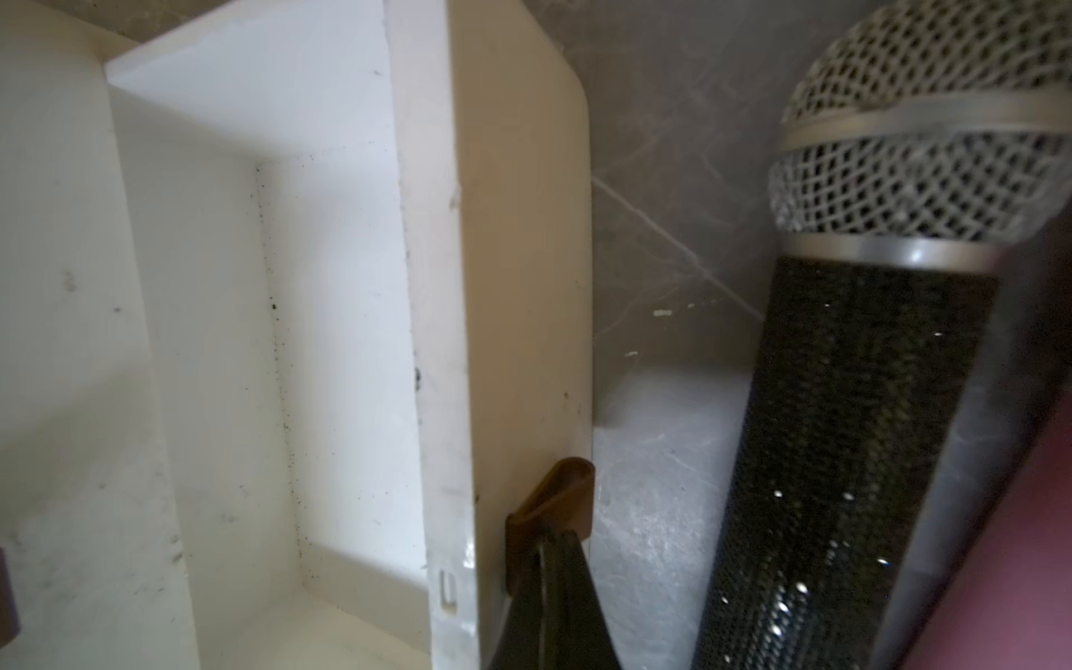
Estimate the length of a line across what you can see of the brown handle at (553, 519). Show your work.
Physical size ≈ 3.5 cm
Edges: (505, 572), (595, 474)
Size in pixels = √((595 - 505)² + (572 - 474)²) = 133 px
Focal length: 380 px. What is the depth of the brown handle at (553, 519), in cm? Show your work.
Depth = focal length × physical size / size in pixels = 380 × 3.5 / 133 = 10.0 cm
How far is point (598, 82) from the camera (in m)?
0.128
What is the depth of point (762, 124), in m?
0.112
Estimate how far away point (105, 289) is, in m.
0.114
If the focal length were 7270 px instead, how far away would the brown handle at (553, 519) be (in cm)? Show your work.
Depth = focal length × physical size / size in pixels = 7270 × 3.5 / 133 = 191.3 cm
